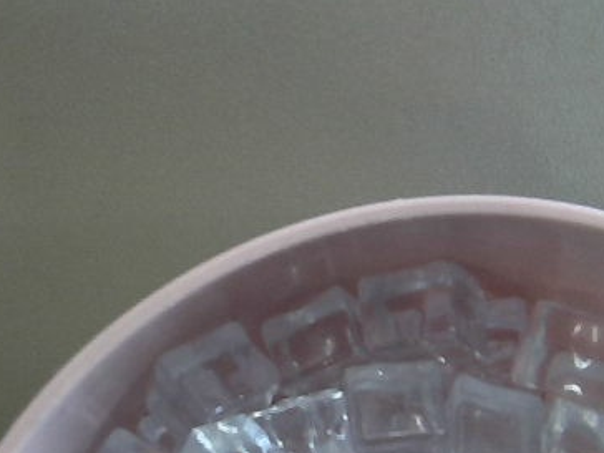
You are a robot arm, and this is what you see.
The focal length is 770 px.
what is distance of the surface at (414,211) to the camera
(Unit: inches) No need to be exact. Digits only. 5
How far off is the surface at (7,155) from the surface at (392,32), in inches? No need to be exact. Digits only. 5
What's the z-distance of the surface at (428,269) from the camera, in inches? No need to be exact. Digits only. 7
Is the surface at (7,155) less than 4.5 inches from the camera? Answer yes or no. no
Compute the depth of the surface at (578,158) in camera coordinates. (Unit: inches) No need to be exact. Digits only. 10
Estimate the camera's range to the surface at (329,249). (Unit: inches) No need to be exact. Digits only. 6
